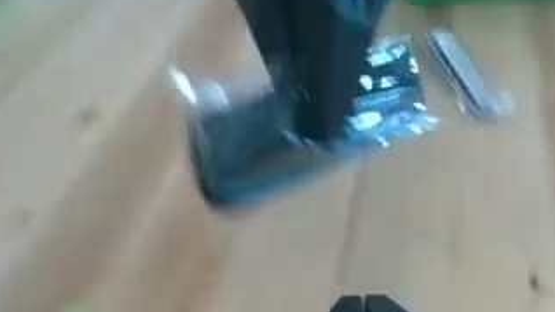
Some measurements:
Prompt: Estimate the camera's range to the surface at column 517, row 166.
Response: Approximately 267 mm.

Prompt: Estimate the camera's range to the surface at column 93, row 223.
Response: Approximately 246 mm.

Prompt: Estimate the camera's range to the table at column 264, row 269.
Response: Approximately 224 mm.

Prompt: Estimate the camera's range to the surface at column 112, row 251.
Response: Approximately 233 mm.

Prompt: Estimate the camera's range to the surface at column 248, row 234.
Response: Approximately 239 mm.

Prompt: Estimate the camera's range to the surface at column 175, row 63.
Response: Approximately 347 mm.

